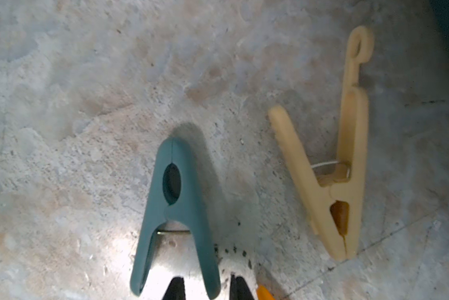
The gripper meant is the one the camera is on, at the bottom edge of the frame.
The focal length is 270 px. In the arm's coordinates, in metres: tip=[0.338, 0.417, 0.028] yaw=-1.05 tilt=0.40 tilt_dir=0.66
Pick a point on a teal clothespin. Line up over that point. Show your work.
Teal clothespin: at (176, 209)
Going straight down, the gripper lands at: (201, 275)
Error right in the picture: about -0.010 m
Error up in the picture: about 0.024 m
Picture right, in the arm's axes = (cos(yaw), sin(yaw)) = (cos(-1.05), sin(-1.05)) = (0.498, -0.867)
Picture up, in the arm's axes = (-sin(yaw), cos(yaw)) = (0.867, 0.498)
Move = error right * picture right + error up * picture up = -0.010 * (0.498, -0.867) + 0.024 * (0.867, 0.498) = (0.016, 0.021) m
Goal = tip + move = (0.338, 0.417) + (0.016, 0.021) = (0.354, 0.438) m
Distance to move = sqrt(0.016^2 + 0.021^2) = 0.026 m
Already lined up (within 0.02 m)? 0.026 >= 0.02, so no
